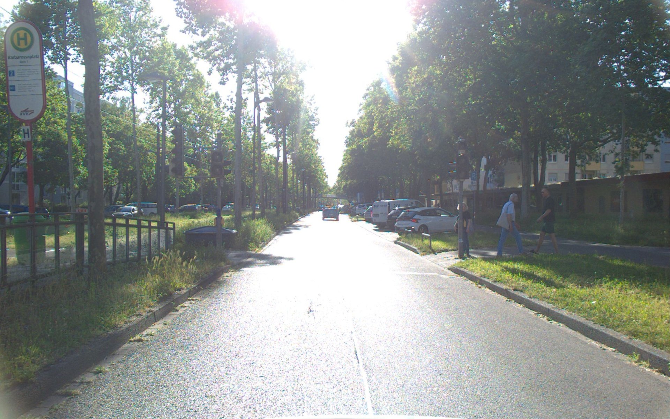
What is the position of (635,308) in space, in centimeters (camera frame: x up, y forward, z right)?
(-126, 732, 383)

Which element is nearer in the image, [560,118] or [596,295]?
[596,295]

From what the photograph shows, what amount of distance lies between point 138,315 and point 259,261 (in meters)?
8.46

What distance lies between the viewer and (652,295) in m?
8.29

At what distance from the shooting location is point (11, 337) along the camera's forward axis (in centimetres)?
525

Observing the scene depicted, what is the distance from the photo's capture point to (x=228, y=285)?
35.1 feet

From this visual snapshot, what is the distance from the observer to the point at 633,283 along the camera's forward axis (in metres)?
9.34

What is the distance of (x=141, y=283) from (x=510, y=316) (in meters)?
5.35

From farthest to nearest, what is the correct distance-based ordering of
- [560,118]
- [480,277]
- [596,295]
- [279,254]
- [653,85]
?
1. [653,85]
2. [560,118]
3. [279,254]
4. [480,277]
5. [596,295]

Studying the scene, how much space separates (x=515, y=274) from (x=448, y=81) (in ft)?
78.1

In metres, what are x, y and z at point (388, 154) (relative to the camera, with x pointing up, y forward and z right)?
(5.83, 66.66, 5.66)

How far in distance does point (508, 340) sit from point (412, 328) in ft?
3.95

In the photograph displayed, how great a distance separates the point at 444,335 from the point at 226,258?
27.7 ft

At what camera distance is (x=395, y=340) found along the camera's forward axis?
21.7 ft

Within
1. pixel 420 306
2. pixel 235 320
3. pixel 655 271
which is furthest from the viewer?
pixel 655 271

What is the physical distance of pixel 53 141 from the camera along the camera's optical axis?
49.8m

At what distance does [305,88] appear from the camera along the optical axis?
225 ft

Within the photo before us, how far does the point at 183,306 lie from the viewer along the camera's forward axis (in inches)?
334

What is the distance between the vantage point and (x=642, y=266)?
37.6 feet

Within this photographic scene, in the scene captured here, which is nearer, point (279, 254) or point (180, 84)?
point (279, 254)

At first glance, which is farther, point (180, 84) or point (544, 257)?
point (180, 84)

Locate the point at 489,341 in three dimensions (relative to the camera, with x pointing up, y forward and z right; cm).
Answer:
(-147, 642, 170)

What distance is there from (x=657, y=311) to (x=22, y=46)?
8.89 metres
